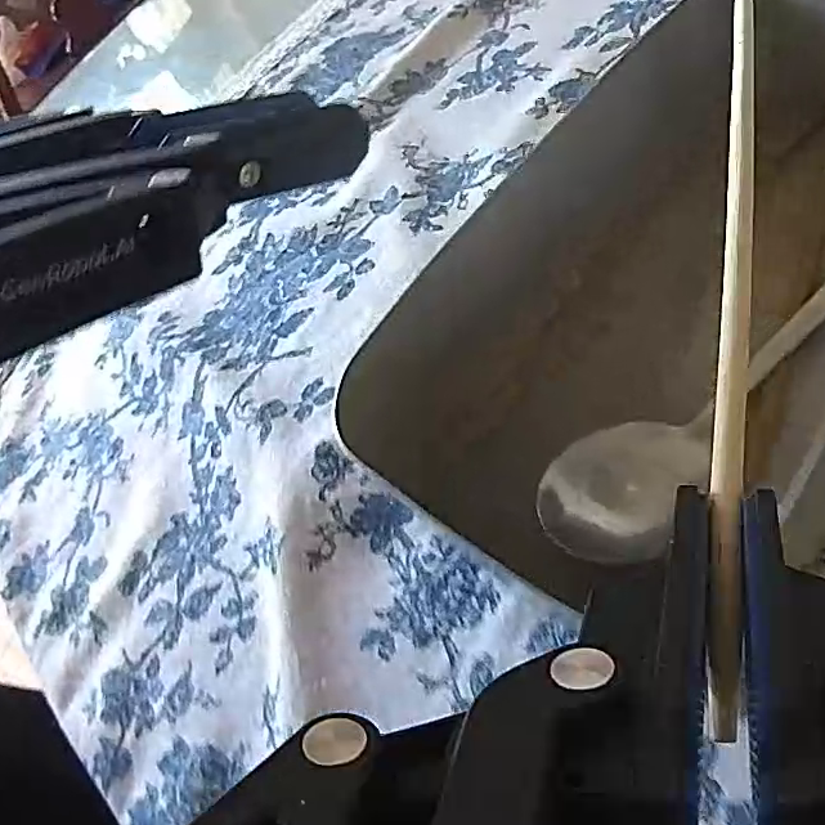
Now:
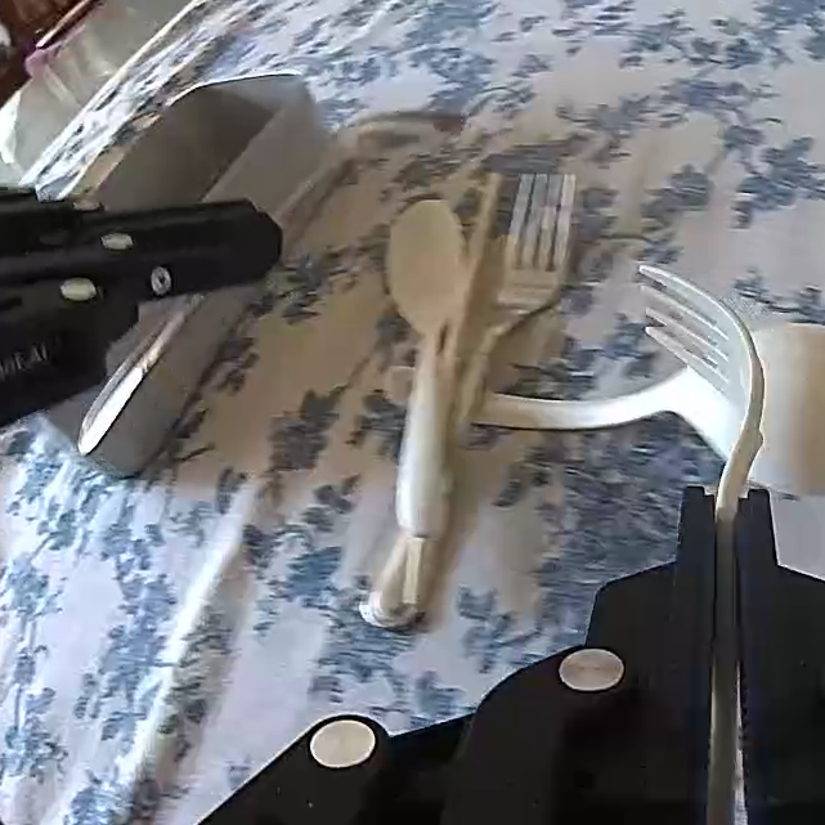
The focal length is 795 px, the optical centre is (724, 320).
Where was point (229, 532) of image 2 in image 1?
out of view
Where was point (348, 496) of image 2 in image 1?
out of view
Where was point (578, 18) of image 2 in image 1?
out of view
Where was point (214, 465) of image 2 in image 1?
out of view
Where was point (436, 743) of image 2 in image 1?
on the gripper
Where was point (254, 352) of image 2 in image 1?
out of view
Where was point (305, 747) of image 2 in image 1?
on the gripper
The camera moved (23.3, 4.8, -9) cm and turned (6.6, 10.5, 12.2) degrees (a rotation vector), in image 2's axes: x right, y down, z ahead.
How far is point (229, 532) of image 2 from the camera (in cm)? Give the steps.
In image 1: out of view, so can't triangulate
Estimated depth ≈ 24.1 cm
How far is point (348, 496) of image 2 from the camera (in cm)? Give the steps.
In image 1: out of view, so can't triangulate
Estimated depth ≈ 24.5 cm
